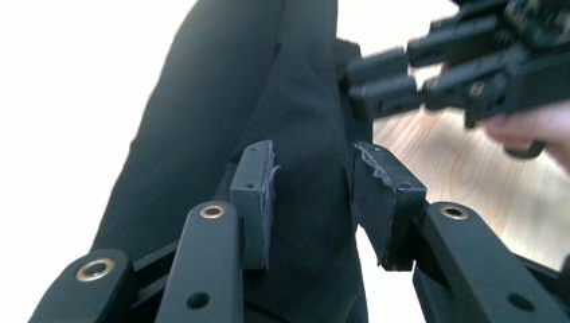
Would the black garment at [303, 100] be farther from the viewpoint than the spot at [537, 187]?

nope

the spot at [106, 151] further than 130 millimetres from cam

yep

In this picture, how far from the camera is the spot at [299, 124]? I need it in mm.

around 153 millimetres

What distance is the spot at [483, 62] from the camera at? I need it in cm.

around 15.3 centimetres

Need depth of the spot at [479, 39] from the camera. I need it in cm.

around 17.9 centimetres

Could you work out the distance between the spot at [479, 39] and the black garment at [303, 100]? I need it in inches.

around 4.7 inches

